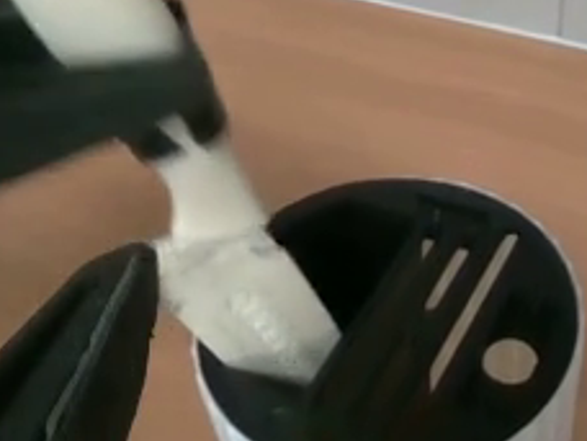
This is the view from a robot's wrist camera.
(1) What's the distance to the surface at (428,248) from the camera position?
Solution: 323 millimetres.
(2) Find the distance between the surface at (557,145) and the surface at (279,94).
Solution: 261 millimetres.
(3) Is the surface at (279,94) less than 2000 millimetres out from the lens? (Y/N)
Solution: Y.
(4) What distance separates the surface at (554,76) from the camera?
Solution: 726 millimetres.
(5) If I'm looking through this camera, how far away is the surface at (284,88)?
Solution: 796 millimetres.
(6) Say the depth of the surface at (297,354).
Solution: 315 millimetres.
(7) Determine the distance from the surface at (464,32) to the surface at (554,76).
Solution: 103 millimetres.
